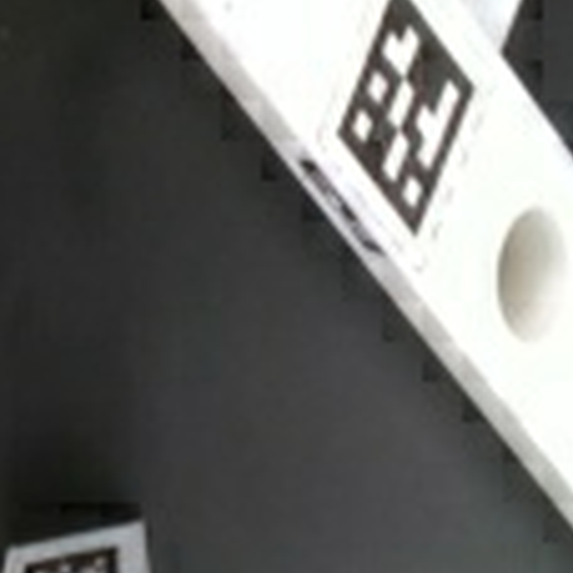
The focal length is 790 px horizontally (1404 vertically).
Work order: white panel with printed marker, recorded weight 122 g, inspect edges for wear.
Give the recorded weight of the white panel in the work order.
122 g
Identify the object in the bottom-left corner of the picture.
A pale object with a black-and-white marker.
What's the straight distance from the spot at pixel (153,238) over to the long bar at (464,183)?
2.6 in
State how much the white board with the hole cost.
Can't tell from the photo.
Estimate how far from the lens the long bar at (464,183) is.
6.3 in
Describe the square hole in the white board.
The hole in the white board is rounded, not square.
